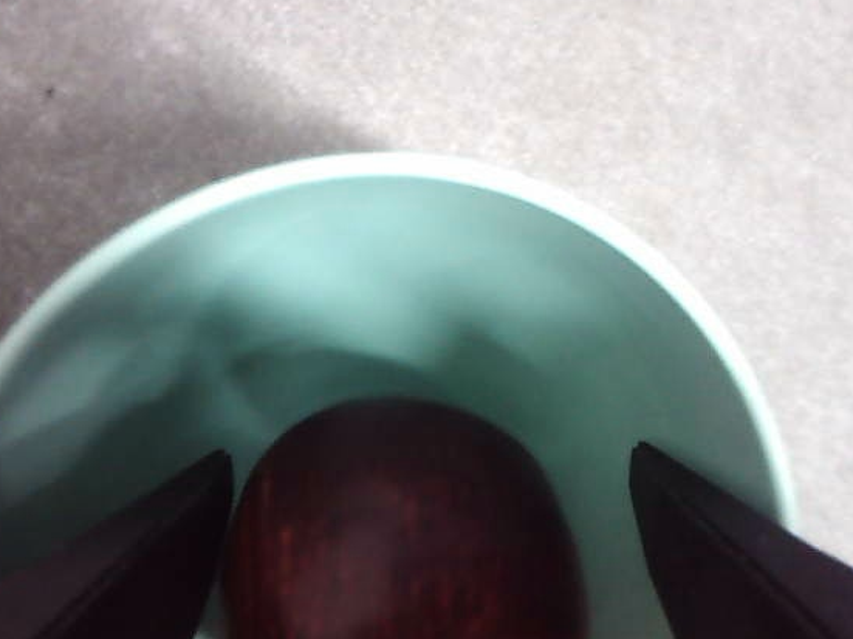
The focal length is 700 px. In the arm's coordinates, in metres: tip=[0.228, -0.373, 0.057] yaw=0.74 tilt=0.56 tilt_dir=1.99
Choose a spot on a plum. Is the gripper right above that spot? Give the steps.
Plum: pixel (409, 537)
Where the gripper would land: (440, 466)
Offset right in the picture ≈ -0.010 m
Offset up in the picture ≈ -0.008 m
Picture right, in the arm's axes = (cos(yaw), sin(yaw)) = (cos(0.74), sin(0.74)) = (0.738, 0.674)
Picture up, in the arm's axes = (-sin(yaw), cos(yaw)) = (-0.674, 0.738)
Move = offset right × picture right + offset up × picture up = -0.010 × (0.738, 0.674) + (-0.008) × (-0.674, 0.738) = (-0.002, -0.013) m
Target = tip + move = (0.228, -0.373) + (-0.002, -0.013) = (0.226, -0.386) m
Length of the move = √((-0.002)² + (-0.013)²) = 0.013 m
Lined up (within 0.02 m)? 0.013 < 0.02, so yes
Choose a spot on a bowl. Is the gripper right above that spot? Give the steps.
Bowl: pixel (393, 257)
Where the gripper would land: (440, 466)
Offset right in the picture ≈ -0.007 m
Offset up in the picture ≈ 0.038 m
Picture right, in the arm's axes = (cos(yaw), sin(yaw)) = (cos(0.74), sin(0.74)) = (0.738, 0.674)
Picture up, in the arm's axes = (-sin(yaw), cos(yaw)) = (-0.674, 0.738)
Move = offset right × picture right + offset up × picture up = -0.007 × (0.738, 0.674) + 0.038 × (-0.674, 0.738) = (-0.031, 0.023) m
Target = tip + move = (0.228, -0.373) + (-0.031, 0.023) = (0.197, -0.350) m
Length of the move = √((-0.031)² + 0.023²) = 0.039 m
Lined up (within 0.02 m)? 0.039 ≥ 0.02, so no
